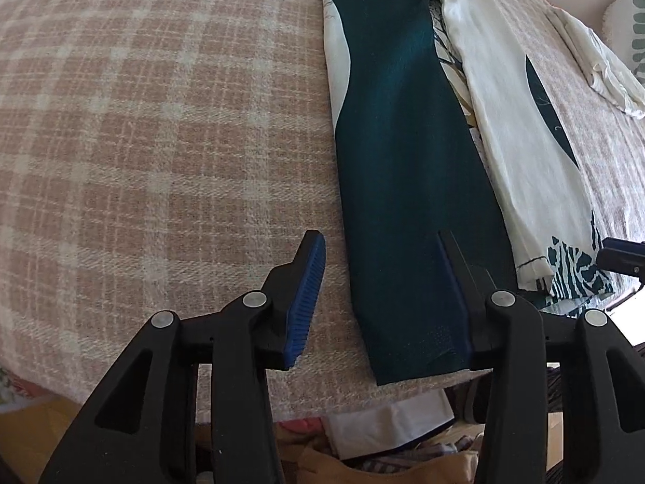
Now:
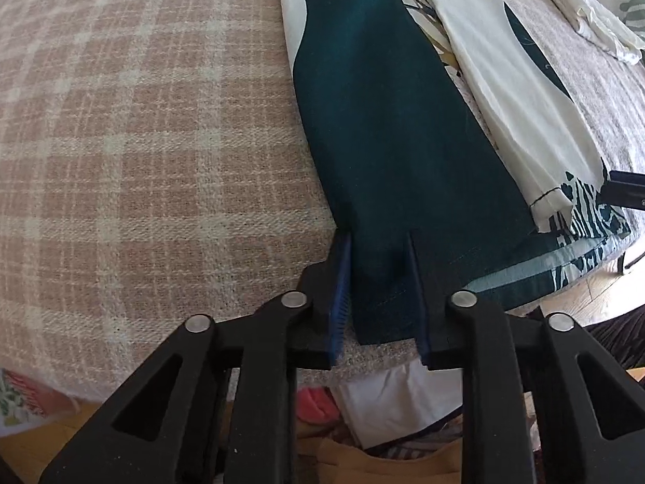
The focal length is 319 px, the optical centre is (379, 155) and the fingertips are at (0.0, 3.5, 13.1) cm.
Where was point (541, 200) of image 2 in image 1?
[528, 264]
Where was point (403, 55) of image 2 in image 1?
[435, 117]
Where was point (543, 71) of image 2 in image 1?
[553, 134]
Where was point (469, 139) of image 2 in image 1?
[480, 201]
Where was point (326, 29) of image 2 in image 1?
[369, 85]
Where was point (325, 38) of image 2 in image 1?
[367, 95]
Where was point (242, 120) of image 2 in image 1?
[289, 174]
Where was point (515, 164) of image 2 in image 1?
[511, 226]
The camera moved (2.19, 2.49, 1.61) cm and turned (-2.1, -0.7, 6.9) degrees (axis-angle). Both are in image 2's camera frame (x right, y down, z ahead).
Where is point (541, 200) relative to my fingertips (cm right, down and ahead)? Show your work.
Same point in image 1: (528, 264)
Lens distortion: too large to triangulate
Depth ≈ 15.6 cm
Right of the camera ≈ 8.8 cm
Down from the camera ≈ 2.4 cm
Offset = (right, down, depth) − fingertips = (8.8, 2.4, 15.6) − (0.0, 3.5, 13.1) = (8.8, -1.1, 2.5) cm
Would the fingertips close on that exact spot? no
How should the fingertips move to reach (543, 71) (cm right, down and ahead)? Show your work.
Same point in image 1: (553, 134)
Lens distortion: too large to triangulate
Depth ≈ 26.0 cm
Right of the camera ≈ 15.2 cm
Down from the camera ≈ -7.8 cm
Offset = (right, down, depth) − fingertips = (15.2, -7.8, 26.0) − (0.0, 3.5, 13.1) = (15.2, -11.3, 12.9) cm
Would the fingertips close on that exact spot? no
